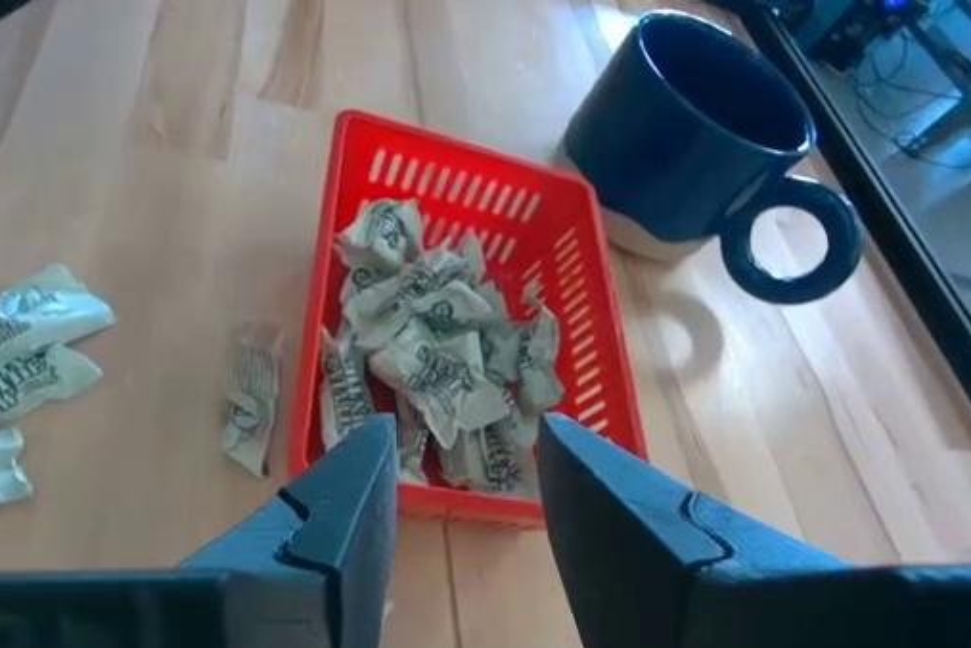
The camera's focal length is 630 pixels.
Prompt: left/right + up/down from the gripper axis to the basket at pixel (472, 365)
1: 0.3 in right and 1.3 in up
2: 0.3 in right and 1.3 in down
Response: 2

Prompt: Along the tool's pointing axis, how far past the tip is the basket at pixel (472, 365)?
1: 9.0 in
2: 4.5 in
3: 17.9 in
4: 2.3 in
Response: 2

